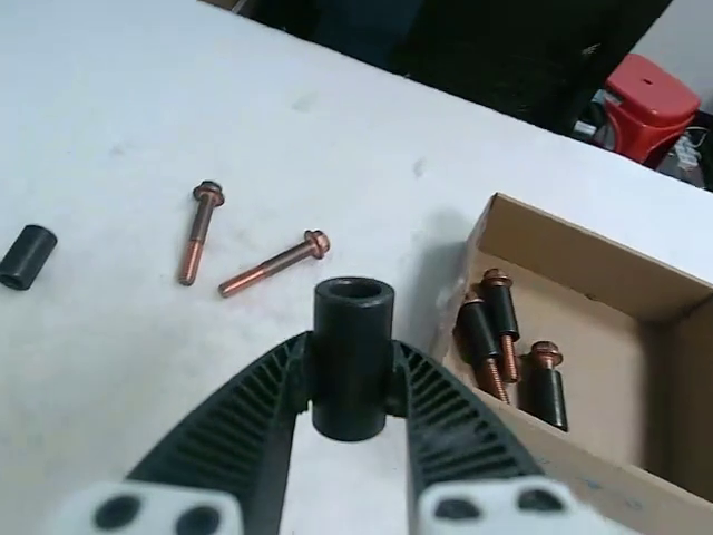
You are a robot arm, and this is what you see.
What would a ruler say the held sleeve is, lengthwise? Round it. 4 cm
Tell me how wide the held sleeve is. Round it. 2 cm
how far away is the held sleeve from the camera in this shot
Round it. 12 cm
